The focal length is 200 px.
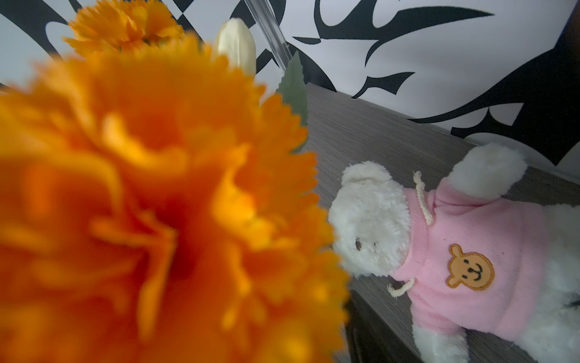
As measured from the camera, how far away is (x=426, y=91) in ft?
1.045

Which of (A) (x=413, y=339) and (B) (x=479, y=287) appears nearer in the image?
(B) (x=479, y=287)

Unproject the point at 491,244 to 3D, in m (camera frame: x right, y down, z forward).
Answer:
(0.186, 0.050, 0.177)

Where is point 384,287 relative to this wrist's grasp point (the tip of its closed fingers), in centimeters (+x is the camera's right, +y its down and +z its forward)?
(14.4, 8.3, 18.4)

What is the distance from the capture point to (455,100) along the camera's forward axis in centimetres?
29.3

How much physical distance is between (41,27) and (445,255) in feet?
2.132

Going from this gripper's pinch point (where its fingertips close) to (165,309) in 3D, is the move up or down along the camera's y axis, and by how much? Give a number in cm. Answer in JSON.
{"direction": "up", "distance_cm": 2.2}

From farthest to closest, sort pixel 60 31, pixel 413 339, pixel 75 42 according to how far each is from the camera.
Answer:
pixel 60 31
pixel 413 339
pixel 75 42

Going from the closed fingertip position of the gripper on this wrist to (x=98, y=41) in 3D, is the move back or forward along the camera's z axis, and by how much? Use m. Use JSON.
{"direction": "forward", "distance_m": 0.033}

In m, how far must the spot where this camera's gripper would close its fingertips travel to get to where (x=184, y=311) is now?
0.057

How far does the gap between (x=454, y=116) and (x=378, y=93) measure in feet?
0.444

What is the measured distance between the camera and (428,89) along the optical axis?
1.027ft

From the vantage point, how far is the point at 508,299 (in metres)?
0.169

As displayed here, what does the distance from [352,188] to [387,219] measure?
5.8 cm

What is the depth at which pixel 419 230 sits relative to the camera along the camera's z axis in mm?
213

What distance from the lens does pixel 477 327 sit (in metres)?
0.191

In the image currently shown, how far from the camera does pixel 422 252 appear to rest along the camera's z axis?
0.686ft

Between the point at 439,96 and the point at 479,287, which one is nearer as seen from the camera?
the point at 479,287

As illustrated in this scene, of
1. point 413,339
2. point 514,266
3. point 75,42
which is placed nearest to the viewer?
point 75,42

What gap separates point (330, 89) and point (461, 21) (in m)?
0.301

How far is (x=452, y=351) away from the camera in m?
0.195

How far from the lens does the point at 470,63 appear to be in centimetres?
24.7

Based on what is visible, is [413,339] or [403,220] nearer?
[403,220]

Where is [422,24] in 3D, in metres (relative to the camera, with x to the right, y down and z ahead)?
(0.182, -0.187, 0.256)

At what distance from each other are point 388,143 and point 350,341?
1.153 feet

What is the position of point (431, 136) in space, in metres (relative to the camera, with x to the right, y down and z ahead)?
(0.250, -0.071, 0.333)

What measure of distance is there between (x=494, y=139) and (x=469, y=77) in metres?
0.096
